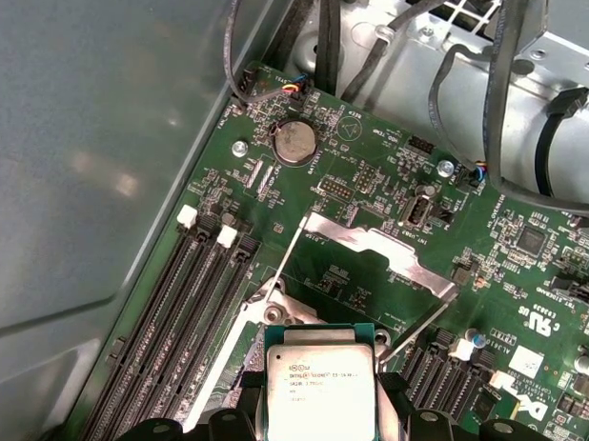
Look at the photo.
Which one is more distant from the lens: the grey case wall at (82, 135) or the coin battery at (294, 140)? The coin battery.
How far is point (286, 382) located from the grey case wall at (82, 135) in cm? 10.7 centimeters.
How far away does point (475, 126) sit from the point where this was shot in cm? 19.9 centimeters.
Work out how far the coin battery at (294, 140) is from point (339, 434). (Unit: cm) 12.6 centimeters.
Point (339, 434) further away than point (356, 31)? No.
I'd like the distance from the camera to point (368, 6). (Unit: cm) 20.8 centimeters.
